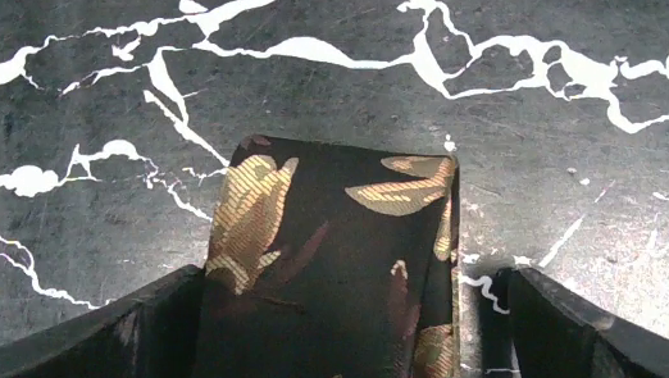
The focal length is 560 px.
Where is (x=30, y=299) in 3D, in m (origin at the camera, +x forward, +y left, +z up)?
(0.160, 0.084, -0.031)

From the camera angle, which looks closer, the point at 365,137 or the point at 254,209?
the point at 254,209

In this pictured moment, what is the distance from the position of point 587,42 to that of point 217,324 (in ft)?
0.409

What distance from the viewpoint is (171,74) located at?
163mm

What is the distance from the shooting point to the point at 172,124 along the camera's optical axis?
16.1 centimetres

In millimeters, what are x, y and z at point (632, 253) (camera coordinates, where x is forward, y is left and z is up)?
(147, -83, -18)

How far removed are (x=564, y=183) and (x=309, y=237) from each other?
0.269 feet

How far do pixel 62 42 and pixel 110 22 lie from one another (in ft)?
0.049

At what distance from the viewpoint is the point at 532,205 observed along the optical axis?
0.151 meters

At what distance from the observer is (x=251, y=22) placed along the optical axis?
0.532 feet

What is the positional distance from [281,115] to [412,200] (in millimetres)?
63

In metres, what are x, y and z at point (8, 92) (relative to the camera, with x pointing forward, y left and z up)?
(0.166, 0.092, 0.027)

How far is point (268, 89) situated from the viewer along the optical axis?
16.0 centimetres

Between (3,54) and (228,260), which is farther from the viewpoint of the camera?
(3,54)

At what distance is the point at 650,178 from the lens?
14.9 centimetres

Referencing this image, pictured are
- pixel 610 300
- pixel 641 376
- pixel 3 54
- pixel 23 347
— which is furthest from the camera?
pixel 3 54

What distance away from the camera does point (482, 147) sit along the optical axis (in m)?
0.154

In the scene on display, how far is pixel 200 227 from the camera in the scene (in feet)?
0.519

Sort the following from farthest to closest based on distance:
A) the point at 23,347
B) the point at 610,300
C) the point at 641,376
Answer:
the point at 610,300
the point at 23,347
the point at 641,376

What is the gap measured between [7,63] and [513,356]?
0.165 meters

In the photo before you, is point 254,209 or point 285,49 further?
point 285,49

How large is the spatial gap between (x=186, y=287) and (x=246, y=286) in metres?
0.036

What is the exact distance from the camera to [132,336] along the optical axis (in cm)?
10.9
